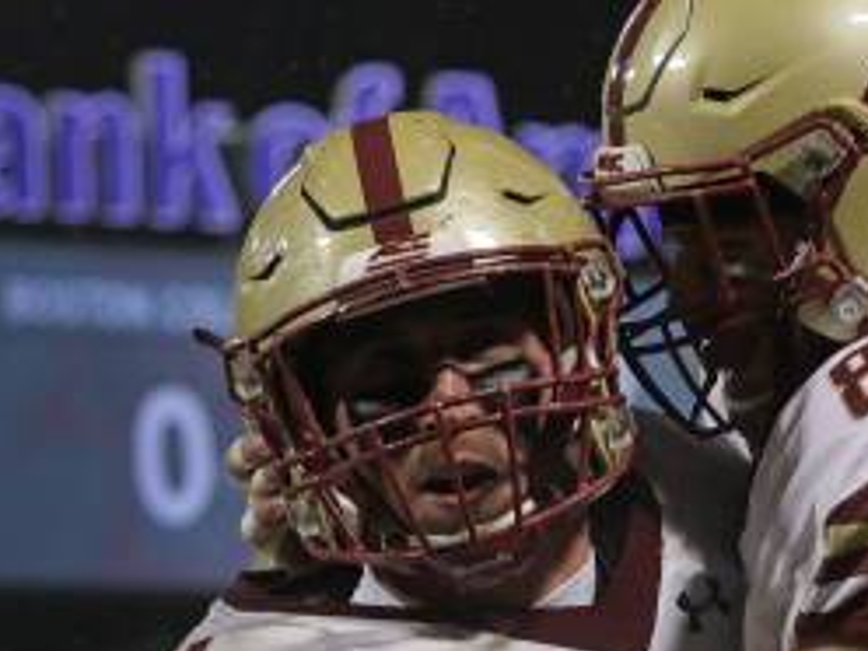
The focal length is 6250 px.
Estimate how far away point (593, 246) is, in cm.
406.2
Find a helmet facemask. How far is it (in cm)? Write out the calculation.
Pixel: (446, 407)
Edge pixels: (281, 460), (614, 355)
Span in the image = √((614 − 281)² + (460 − 355)²) = 349 px
Real span ≈ 22.4 cm
Depth = focal length × real span / span in the image = 6250 × 22.4 / 349 = 401.1 cm
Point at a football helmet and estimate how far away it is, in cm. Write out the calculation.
Pixel: (400, 260)
Edge pixels: (386, 117), (470, 572)
Span in the image = √((470 − 386)² + (572 − 117)²) = 463 px
Real span ≈ 29.7 cm
Depth = focal length × real span / span in the image = 6250 × 29.7 / 463 = 400.9 cm
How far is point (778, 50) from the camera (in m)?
4.124
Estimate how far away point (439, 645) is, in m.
3.967
